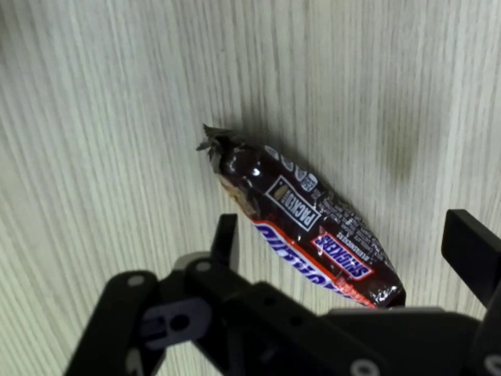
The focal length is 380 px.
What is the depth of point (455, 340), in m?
0.08
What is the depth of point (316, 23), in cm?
15.6
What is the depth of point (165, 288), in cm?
11.1
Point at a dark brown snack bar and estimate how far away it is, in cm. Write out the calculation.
Location: (313, 230)
Edge pixels: (273, 249), (328, 188)
Size in pixels = sqrt((328 - 273)^2 + (249 - 188)^2) = 82 px
True size: about 3.8 cm
Distance = focal length * true size / size in pixels = 380 * 3.8 / 82 = 17.6 cm
